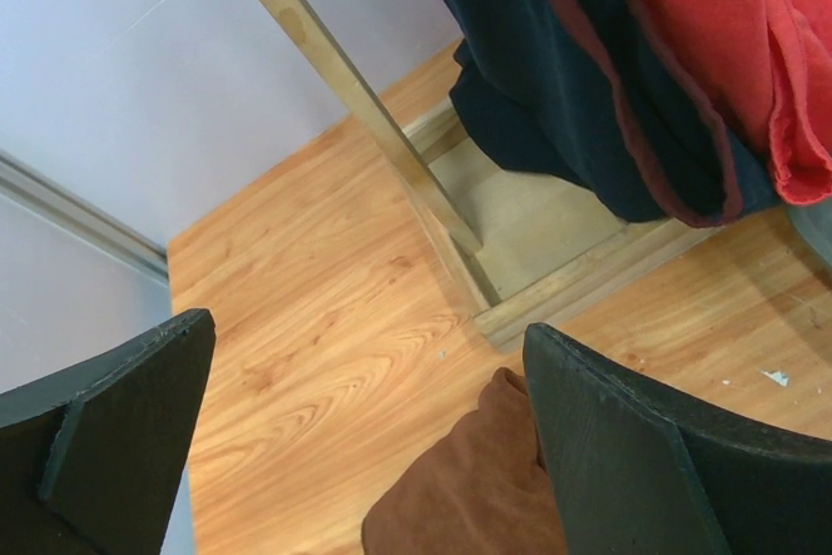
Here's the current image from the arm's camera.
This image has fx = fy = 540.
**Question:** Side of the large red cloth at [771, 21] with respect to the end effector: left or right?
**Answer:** right

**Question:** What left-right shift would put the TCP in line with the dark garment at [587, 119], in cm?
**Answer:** 11.0 centimeters to the right

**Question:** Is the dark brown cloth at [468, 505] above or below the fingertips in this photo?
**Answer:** below

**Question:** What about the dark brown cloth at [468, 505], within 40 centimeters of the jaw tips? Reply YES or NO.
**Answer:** YES

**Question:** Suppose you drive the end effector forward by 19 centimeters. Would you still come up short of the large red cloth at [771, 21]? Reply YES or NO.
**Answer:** NO

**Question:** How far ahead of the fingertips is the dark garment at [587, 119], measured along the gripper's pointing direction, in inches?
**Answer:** 6.1 inches

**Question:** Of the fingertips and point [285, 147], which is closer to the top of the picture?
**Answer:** point [285, 147]

